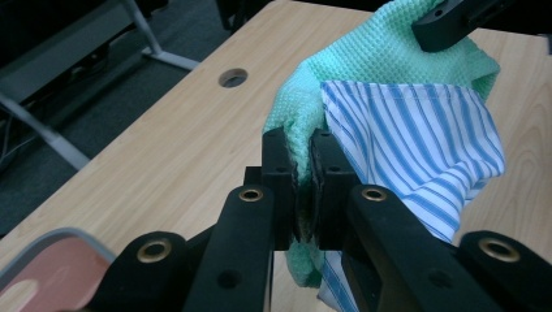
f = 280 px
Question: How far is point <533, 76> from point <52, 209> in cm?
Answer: Looks like 64.5 cm.

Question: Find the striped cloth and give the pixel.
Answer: <418, 130>

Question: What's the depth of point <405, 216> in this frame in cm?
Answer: Estimated at 6.6 cm.

